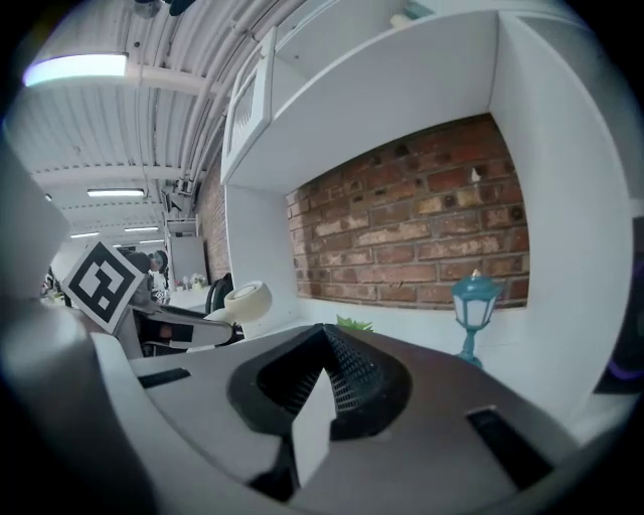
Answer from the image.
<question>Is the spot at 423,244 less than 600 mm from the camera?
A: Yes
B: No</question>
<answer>A</answer>
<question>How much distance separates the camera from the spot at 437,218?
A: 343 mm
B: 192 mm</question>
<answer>A</answer>
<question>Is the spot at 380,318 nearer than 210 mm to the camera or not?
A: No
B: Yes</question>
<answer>A</answer>
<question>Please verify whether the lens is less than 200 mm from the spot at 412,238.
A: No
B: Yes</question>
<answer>A</answer>
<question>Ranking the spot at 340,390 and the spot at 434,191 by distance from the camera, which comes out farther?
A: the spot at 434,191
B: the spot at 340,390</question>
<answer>A</answer>
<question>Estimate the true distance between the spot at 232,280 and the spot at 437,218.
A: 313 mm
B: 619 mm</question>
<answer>B</answer>
